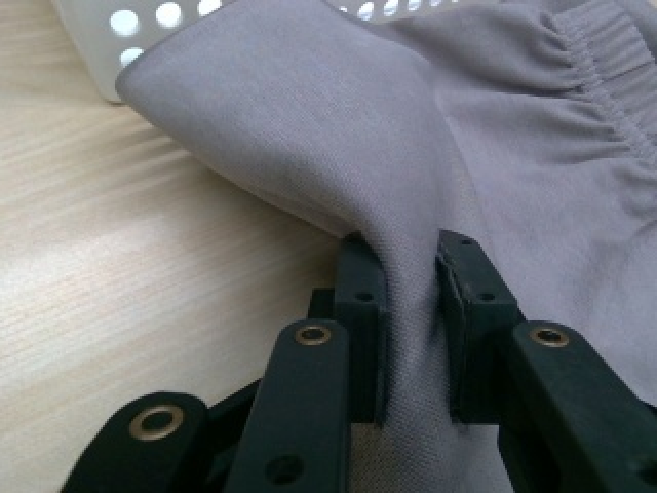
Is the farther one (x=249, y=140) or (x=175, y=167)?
(x=175, y=167)

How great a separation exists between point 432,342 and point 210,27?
0.289ft

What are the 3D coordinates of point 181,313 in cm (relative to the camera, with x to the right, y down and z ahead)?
(-4.9, 2.2, 15.4)

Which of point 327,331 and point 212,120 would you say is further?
point 212,120

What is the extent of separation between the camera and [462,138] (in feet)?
0.558

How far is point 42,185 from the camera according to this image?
167mm

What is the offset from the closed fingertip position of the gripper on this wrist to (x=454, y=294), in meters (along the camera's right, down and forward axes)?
(0.003, 0.001, -0.032)

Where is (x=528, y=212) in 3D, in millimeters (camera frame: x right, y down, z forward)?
(75, -13, 162)

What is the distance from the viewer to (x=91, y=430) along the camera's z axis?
0.135m

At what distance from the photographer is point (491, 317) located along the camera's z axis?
0.241 ft

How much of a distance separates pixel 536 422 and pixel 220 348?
11.3 cm

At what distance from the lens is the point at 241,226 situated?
6.75 inches

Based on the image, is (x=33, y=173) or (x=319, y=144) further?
(x=33, y=173)

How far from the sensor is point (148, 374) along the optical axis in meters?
0.144

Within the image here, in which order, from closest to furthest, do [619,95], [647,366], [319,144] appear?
[319,144] → [647,366] → [619,95]

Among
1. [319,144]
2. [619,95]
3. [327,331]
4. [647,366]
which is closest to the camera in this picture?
[327,331]

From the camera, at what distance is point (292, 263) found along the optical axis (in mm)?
168

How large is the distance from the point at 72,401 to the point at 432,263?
11.5cm

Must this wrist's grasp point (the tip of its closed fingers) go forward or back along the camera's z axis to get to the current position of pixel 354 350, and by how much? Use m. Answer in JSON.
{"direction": "back", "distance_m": 0.034}

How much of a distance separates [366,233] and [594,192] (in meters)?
0.121

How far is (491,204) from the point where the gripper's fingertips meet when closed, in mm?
68

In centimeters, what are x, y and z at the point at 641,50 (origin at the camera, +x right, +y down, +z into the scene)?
(12.4, -7.8, 16.5)

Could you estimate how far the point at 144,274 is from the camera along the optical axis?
158mm

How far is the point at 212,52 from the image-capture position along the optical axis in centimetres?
10.3

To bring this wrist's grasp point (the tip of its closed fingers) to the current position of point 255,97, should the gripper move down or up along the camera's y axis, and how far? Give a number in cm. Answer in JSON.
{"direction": "up", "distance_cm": 4.0}

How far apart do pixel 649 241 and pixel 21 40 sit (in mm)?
264

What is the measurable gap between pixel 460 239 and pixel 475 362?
1.26 inches
